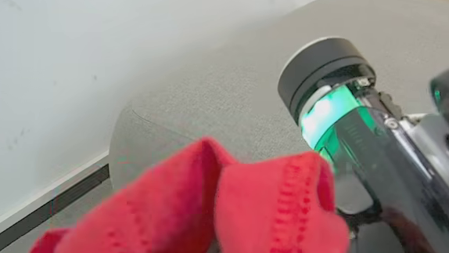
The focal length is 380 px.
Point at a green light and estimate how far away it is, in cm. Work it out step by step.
Location: (336, 103)
Opposite edges: (303, 137), (351, 91)
Size in the image = sqrt((351 - 303)^2 + (137 - 91)^2) = 66 px
Real size ≈ 2.9 cm
Depth = focal length * real size / size in the image = 380 * 2.9 / 66 = 16.7 cm
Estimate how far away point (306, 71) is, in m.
0.175
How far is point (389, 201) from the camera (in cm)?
13.7
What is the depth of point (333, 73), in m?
0.169
